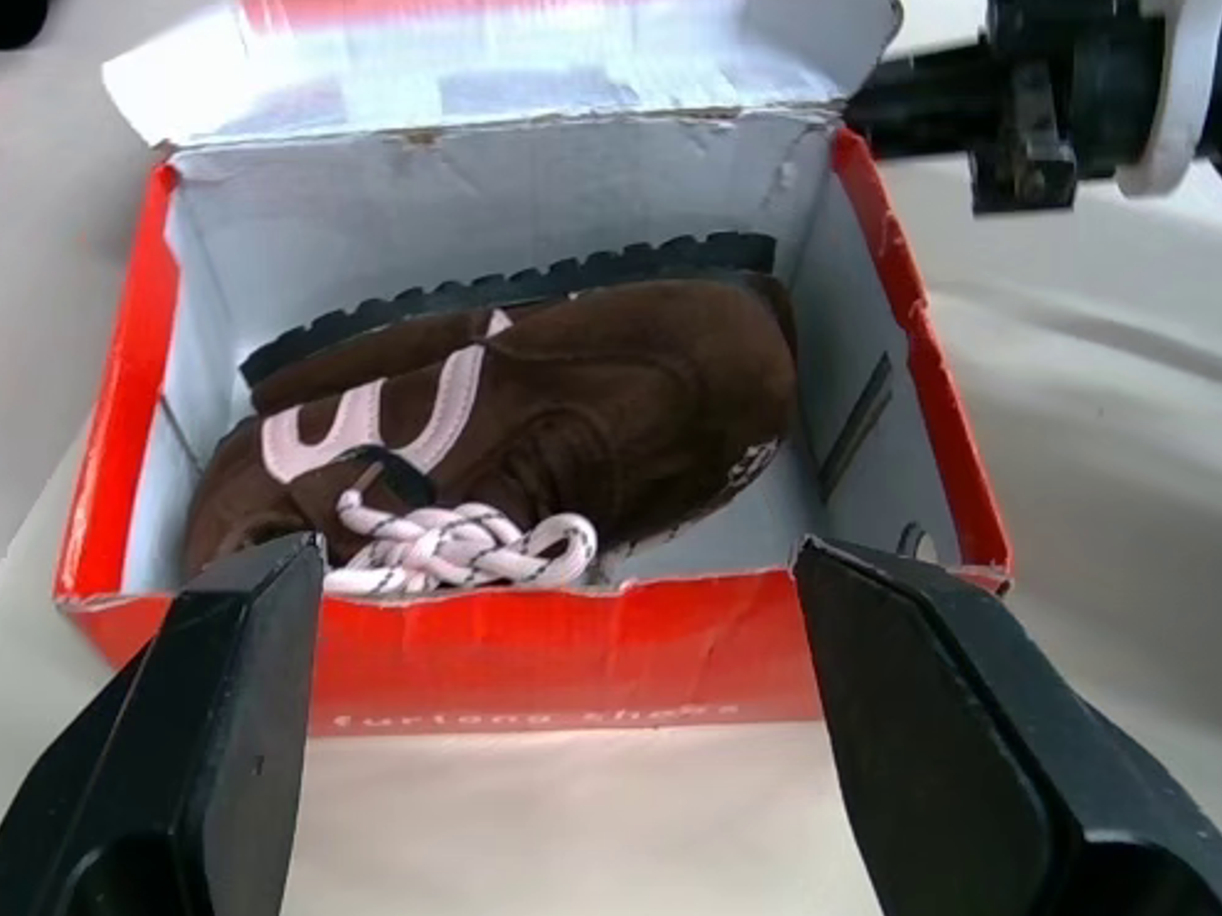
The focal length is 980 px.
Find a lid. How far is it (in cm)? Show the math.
Location: (709, 30)
Opposite edges: (106, 65), (900, 20)
Size in pixels = √((900 - 106)² + (65 - 20)²) = 795 px
Real size ≈ 19.2 cm
Distance = focal length · real size / size in pixels = 980 · 19.2 / 795 = 23.7 cm
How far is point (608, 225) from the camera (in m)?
0.270
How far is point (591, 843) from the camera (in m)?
0.235
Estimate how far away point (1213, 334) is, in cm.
31.1
